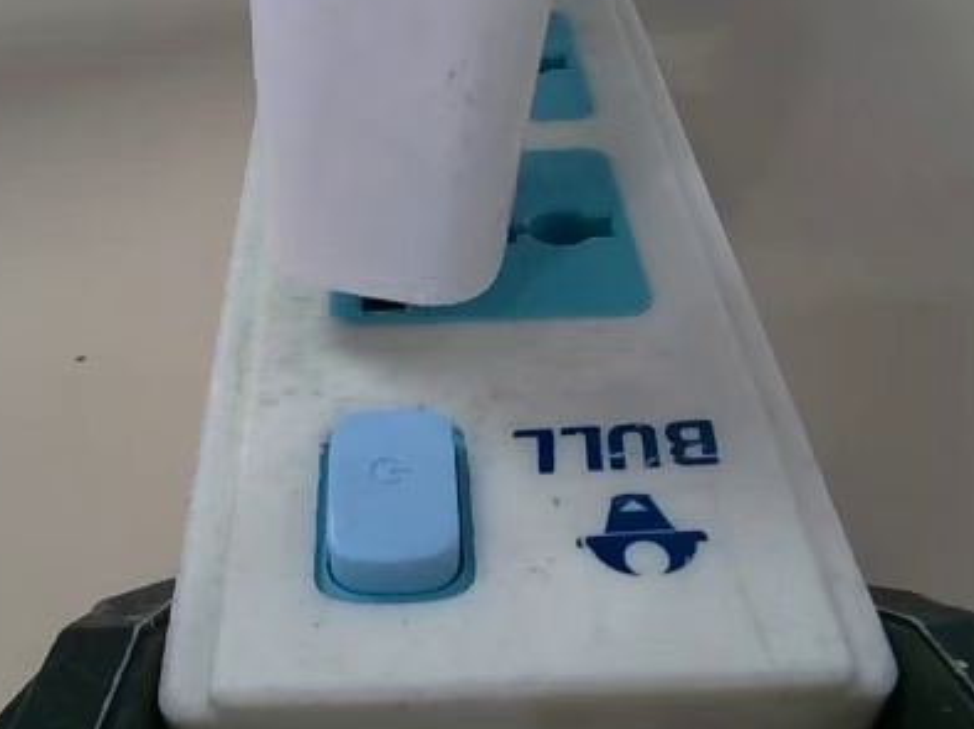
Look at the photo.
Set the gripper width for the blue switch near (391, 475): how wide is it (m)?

0.011

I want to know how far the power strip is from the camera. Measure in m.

0.076

